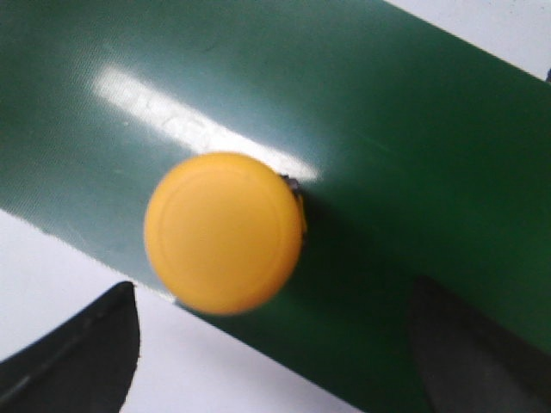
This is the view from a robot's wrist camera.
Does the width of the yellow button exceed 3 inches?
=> no
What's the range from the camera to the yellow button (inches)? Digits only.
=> 3.7
